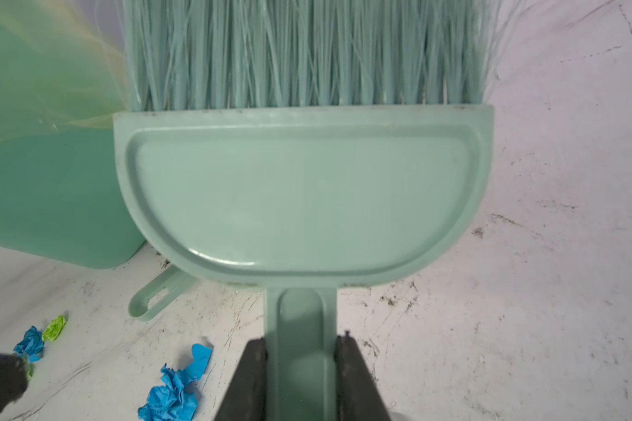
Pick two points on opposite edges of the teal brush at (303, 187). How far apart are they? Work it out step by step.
Real size ≈ 11.4 cm
Edges: (120, 182), (482, 192)
Apparent size = sqrt((482 - 120)^2 + (192 - 182)^2) = 362 px
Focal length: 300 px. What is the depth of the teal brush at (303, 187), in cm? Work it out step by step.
Depth = focal length * real size / apparent size = 300 * 11.4 / 362 = 9.4 cm
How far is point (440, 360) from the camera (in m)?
0.213
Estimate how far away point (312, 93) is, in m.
0.098
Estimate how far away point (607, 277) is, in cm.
20.0
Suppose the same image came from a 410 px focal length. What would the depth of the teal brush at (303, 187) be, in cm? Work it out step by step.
Depth = focal length * real size / apparent size = 410 * 11.4 / 362 = 12.9 cm
